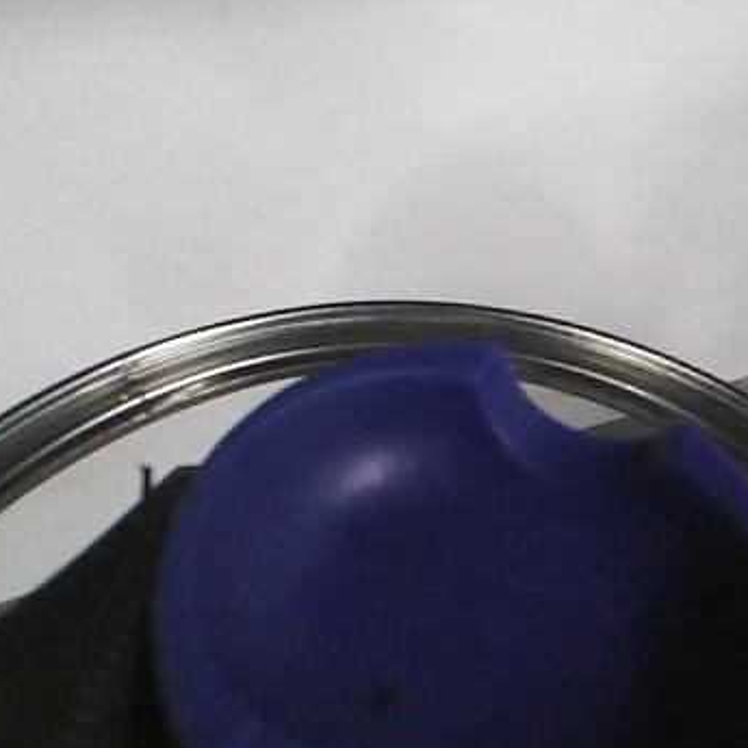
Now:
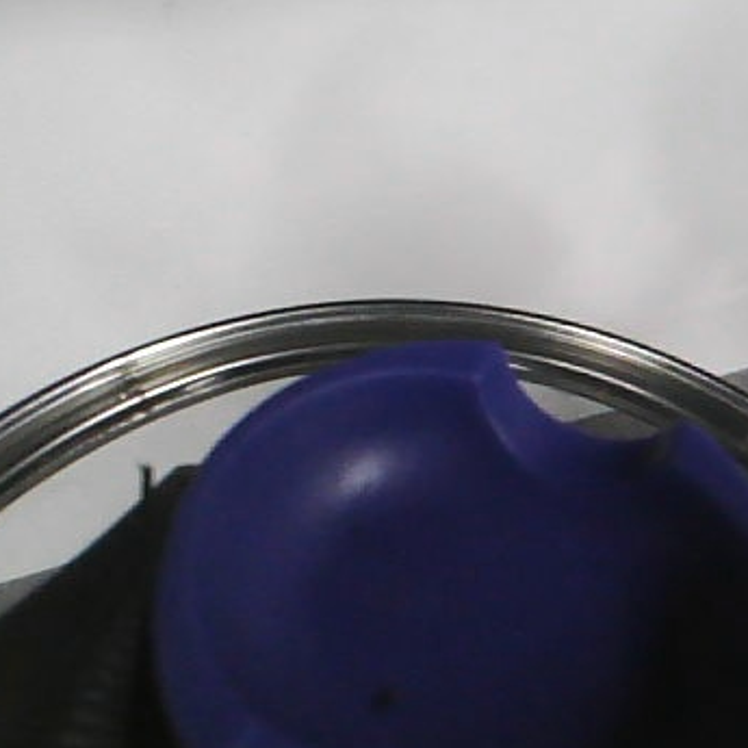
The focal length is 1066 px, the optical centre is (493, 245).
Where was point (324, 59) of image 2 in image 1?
[370, 56]
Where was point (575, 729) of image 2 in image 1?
moved
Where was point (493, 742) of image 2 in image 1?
moved
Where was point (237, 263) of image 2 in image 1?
[289, 262]
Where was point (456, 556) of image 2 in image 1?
moved
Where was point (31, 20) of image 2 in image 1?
[83, 26]
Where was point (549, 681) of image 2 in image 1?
moved
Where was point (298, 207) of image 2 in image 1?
[347, 204]
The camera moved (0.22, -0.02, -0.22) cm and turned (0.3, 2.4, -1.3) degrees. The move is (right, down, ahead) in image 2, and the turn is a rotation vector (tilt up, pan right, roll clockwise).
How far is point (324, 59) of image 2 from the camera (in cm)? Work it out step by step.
In image 1: (370, 56)
Lens distortion: small
With the camera's turn undone = (370, 56) rotated by (-0.3, -2.4, 1.3) degrees = (329, 57)
Parallax in x = 329 - 324 = 5 px, too small to triangulate
Estimated depth ≈ 35.0 cm
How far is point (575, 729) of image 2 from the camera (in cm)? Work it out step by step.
In image 1: it moved, so can't triangulate
Estimated depth ≈ 8.9 cm
